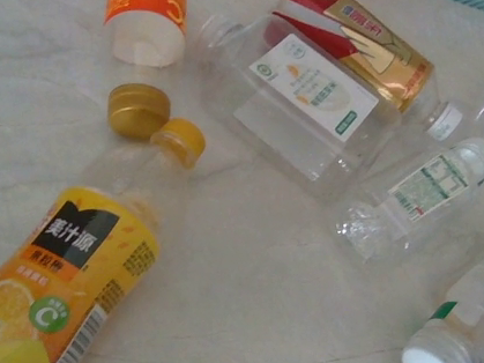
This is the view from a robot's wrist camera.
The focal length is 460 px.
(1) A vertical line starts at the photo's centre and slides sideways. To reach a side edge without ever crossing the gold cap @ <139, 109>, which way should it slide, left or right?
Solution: right
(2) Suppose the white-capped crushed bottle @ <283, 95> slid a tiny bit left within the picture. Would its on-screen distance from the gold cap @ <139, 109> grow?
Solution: no
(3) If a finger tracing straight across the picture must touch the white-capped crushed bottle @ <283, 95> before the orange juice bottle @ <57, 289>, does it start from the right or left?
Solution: right
